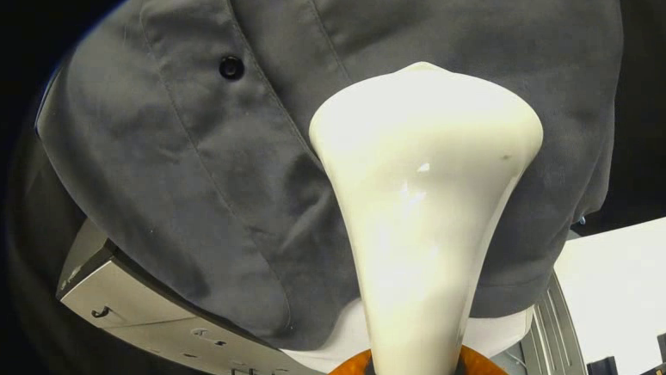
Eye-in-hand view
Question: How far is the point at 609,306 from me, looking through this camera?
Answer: Roughly 29.9 cm

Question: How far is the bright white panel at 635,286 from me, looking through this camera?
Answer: Roughly 28.7 cm

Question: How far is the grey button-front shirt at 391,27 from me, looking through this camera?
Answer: Roughly 11.1 cm

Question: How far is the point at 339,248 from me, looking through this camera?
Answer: Roughly 19.5 cm

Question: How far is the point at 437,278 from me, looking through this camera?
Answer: Roughly 9.1 cm

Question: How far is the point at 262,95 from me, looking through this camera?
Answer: Roughly 14.0 cm

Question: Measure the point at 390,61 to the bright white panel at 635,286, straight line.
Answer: Roughly 67.1 cm

